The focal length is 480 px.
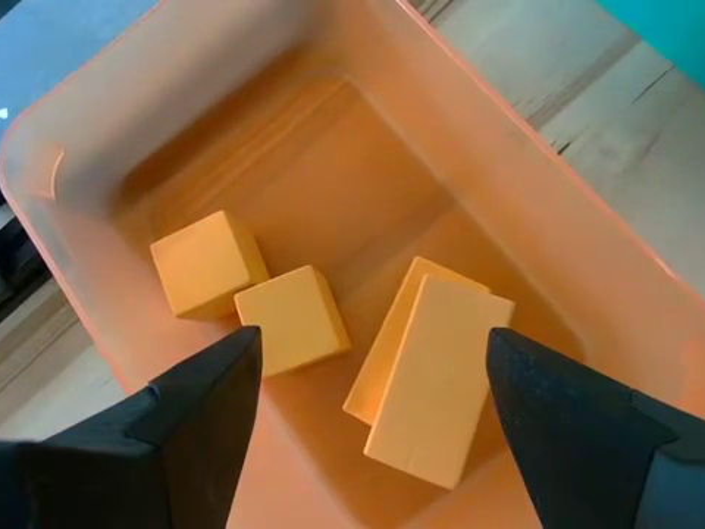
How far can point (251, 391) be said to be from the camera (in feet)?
0.31

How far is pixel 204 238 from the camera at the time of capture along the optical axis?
16.9 cm

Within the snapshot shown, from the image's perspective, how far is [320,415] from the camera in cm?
18.5

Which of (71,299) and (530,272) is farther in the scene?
(530,272)

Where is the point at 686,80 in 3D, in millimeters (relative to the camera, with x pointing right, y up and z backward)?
(130, 72, -187)

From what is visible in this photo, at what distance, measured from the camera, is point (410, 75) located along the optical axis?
0.17 m

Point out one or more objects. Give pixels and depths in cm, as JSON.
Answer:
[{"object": "orange bin", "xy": [30, 163], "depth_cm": 15.3}]

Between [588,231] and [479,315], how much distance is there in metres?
0.05

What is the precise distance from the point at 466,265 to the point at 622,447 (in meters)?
0.12

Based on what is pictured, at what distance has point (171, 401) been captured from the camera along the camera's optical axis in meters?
0.07

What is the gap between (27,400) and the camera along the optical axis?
0.20 m

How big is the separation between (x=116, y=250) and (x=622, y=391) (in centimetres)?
17.7

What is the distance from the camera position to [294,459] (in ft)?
0.60

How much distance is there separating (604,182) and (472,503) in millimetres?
130

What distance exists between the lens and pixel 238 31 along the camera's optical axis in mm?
175

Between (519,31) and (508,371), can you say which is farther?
(519,31)

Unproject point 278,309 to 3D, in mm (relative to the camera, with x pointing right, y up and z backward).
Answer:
(-25, -15, -160)
